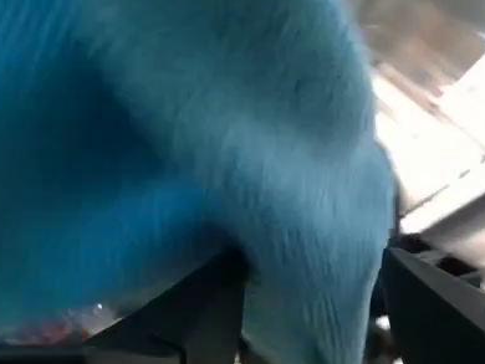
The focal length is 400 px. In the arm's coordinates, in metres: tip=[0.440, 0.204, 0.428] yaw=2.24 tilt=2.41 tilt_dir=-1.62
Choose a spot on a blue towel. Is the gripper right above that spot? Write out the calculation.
Blue towel: at (133, 156)
Going straight down, the gripper lands at: (277, 326)
Error right in the picture ≈ -0.040 m
Error up in the picture ≈ -0.033 m (measured parallel to the ground, though from here the point appears above the landing spot)
Picture right, in the arm's axes = (cos(yaw), sin(yaw)) = (cos(2.24), sin(2.24)) = (-0.620, 0.784)
Picture up, in the arm's axes = (-sin(yaw), cos(yaw)) = (-0.784, -0.620)
Move = error right × picture right + error up × picture up = -0.040 × (-0.620, 0.784) + (-0.033) × (-0.784, -0.620) = (0.051, -0.011) m
New position = tip + move = (0.440, 0.204) + (0.051, -0.011) = (0.491, 0.193) m
Length of the move = √(0.051² + (-0.011)²) = 0.052 m
Lined up (within 0.02 m)? 0.052 ≥ 0.02, so no
